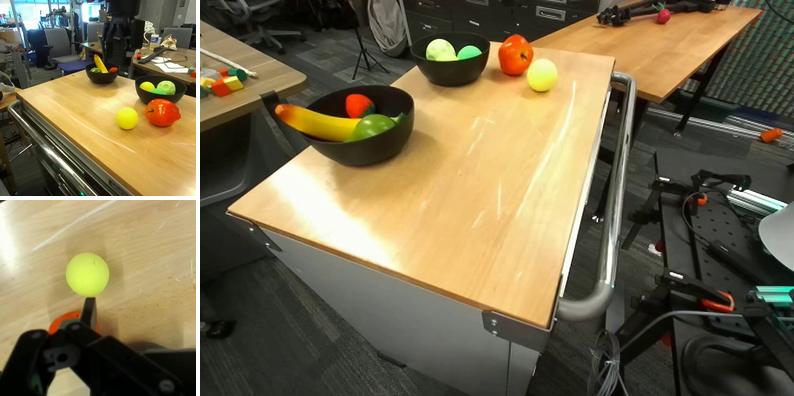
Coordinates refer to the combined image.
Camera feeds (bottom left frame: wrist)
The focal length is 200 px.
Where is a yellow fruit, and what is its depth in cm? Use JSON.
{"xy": [87, 274], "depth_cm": 25.5}
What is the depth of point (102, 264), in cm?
26.3
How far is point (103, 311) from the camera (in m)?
0.328
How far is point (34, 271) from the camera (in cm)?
31.5
